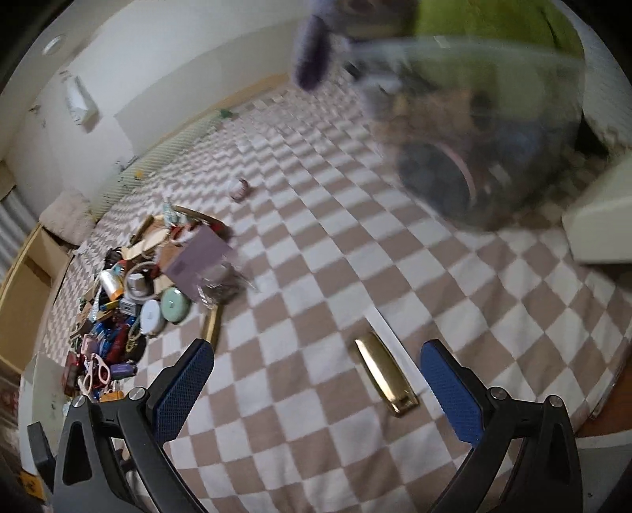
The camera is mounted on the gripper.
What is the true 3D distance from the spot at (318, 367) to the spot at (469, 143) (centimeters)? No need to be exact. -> Roughly 24 cm
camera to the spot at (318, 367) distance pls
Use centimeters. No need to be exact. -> Roughly 20 cm
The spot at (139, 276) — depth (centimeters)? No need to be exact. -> Roughly 34 cm
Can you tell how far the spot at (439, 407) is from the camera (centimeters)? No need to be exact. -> Roughly 15 cm
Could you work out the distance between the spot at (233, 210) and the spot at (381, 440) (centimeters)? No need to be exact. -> Roughly 42 cm
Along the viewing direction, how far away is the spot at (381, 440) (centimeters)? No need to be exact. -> Roughly 15 cm
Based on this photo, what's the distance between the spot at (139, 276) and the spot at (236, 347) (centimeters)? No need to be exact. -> Roughly 26 cm
